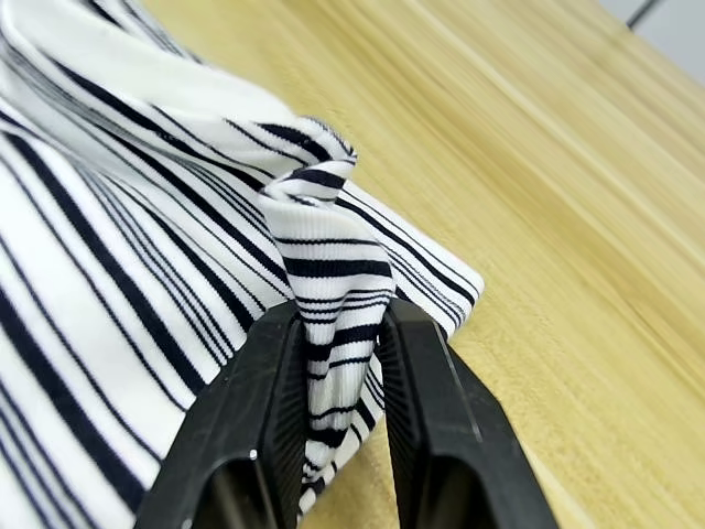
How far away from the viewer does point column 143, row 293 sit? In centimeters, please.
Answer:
10.0
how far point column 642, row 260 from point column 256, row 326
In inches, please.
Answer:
9.3
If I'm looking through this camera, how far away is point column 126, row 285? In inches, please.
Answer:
3.9
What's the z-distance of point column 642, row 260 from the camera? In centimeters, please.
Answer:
20.2
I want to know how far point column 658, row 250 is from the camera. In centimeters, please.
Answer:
21.2
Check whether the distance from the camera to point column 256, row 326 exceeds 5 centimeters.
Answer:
Yes.
